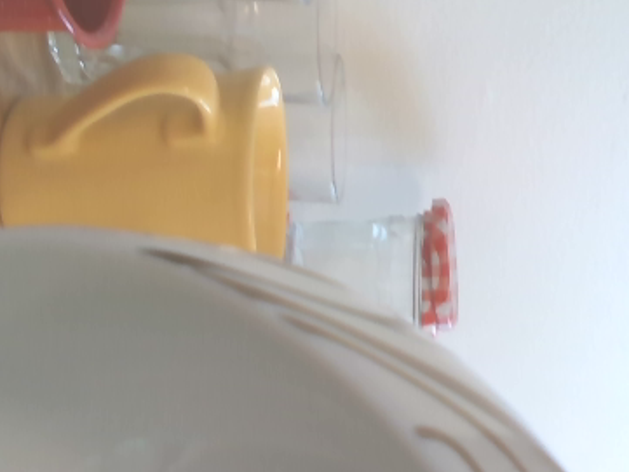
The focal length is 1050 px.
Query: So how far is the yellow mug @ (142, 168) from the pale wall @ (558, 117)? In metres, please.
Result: 0.314 meters
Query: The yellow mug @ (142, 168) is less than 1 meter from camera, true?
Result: Yes
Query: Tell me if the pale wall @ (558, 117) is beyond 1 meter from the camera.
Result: No
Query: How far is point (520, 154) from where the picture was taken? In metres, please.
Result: 0.674 meters
